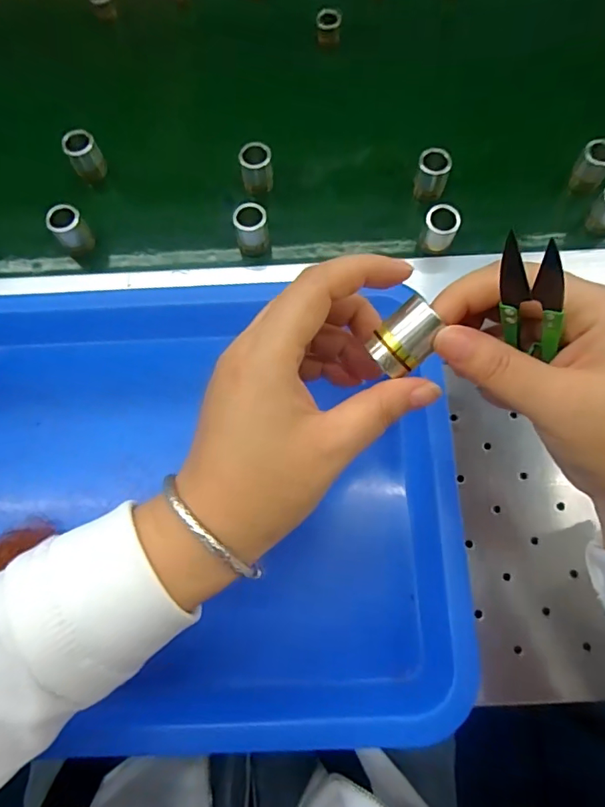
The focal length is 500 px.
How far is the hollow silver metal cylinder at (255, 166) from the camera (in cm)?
37.9
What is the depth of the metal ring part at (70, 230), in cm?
36.4
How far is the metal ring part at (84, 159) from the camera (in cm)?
38.3
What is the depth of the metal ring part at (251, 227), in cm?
36.0
